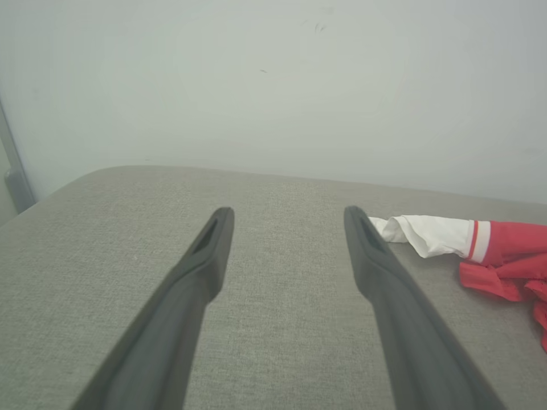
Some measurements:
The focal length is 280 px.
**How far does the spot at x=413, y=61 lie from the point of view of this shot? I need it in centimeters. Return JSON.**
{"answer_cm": 52.9}

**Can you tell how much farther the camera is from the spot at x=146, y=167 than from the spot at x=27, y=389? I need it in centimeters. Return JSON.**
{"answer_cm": 31.2}

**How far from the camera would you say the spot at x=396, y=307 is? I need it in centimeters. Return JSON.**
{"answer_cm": 6.4}

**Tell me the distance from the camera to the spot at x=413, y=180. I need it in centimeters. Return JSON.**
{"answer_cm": 65.3}

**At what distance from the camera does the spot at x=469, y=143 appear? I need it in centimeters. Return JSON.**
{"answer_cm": 59.8}

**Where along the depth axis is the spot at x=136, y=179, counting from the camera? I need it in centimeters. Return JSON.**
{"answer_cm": 45.4}

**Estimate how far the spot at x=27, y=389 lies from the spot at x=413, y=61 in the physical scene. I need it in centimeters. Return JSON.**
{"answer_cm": 69.9}

